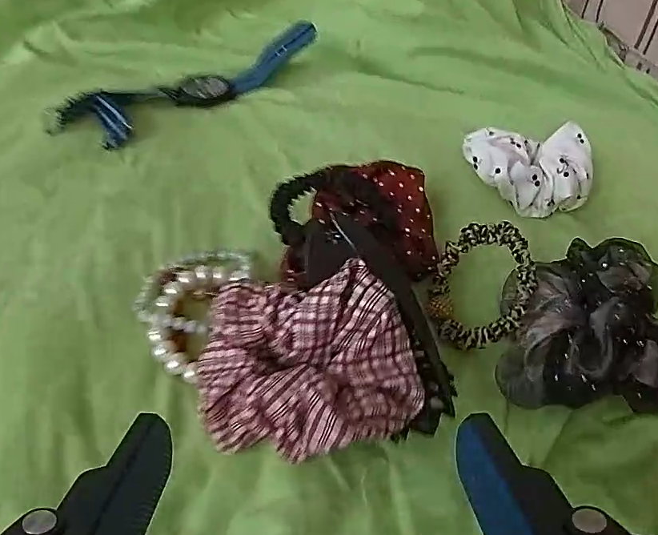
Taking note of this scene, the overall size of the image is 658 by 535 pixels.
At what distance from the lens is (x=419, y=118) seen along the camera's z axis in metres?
0.351

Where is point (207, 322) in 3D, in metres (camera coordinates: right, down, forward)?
(-0.057, 0.025, 0.224)

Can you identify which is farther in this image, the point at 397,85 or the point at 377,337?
the point at 397,85

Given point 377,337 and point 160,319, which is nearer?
point 377,337

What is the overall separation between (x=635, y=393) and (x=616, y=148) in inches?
9.79

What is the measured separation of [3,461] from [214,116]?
0.266 m

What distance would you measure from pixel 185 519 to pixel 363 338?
3.85 inches

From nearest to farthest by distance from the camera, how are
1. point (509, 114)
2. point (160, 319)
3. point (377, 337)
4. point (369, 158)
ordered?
point (377, 337) < point (160, 319) < point (369, 158) < point (509, 114)

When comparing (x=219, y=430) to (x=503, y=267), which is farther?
(x=503, y=267)

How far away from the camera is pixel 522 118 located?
1.178ft

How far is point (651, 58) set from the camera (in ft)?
1.366

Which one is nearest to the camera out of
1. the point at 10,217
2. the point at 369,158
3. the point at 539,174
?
the point at 10,217

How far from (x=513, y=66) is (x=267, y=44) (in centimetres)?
21.3

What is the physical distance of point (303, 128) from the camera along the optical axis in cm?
33.3

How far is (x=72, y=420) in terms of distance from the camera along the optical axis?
7.08 inches

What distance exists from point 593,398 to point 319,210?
15.8 centimetres

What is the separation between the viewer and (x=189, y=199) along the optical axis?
0.277 m

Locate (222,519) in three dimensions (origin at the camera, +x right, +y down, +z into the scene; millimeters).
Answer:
(-41, 96, 167)

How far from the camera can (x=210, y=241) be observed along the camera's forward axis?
0.848ft

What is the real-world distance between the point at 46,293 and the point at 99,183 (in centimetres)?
8.5

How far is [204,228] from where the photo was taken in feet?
0.865

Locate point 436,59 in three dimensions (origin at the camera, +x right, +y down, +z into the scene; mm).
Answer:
(90, -173, 377)

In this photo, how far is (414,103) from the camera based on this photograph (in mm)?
361
